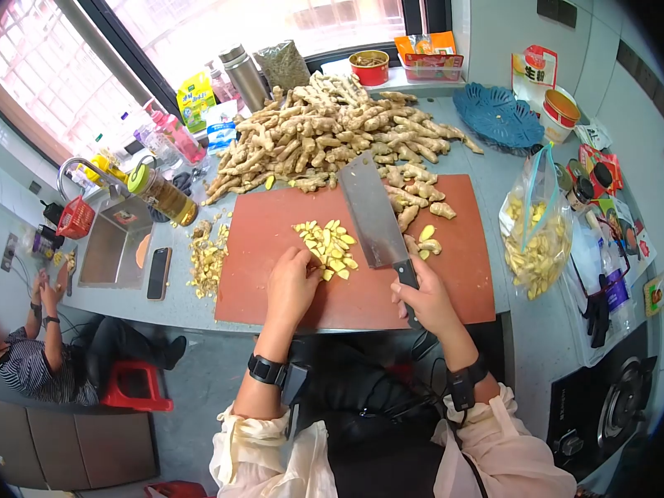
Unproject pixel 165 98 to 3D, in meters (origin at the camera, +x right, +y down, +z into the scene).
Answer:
(-0.578, -0.534, 0.634)

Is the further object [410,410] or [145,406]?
[145,406]

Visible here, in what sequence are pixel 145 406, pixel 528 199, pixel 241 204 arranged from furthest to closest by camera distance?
pixel 145 406 > pixel 241 204 > pixel 528 199

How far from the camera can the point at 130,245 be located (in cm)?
96.6

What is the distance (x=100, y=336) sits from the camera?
779mm

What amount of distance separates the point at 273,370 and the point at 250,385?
4.4 centimetres

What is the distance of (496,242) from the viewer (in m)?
0.417

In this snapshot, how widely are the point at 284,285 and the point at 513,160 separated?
58.7 centimetres

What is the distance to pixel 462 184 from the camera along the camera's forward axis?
1.515 feet

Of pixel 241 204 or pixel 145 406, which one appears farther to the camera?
pixel 145 406

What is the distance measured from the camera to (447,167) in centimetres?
50.0

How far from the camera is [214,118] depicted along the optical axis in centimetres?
67.3

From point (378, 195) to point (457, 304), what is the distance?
222 millimetres

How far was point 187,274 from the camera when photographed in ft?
1.813

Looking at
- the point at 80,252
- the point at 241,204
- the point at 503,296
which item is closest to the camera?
the point at 503,296

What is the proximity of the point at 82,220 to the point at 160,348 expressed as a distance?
2.791 ft

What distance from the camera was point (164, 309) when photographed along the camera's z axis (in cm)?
52.6

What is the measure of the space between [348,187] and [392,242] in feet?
0.387

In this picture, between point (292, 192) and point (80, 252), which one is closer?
point (292, 192)

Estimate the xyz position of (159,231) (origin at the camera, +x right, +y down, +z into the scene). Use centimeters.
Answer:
(-51.5, -5.0, 63.5)

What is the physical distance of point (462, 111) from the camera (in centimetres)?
53.9

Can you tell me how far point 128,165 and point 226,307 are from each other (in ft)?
3.063

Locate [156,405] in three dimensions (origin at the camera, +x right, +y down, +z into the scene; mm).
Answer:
(-1132, 1053, 1138)
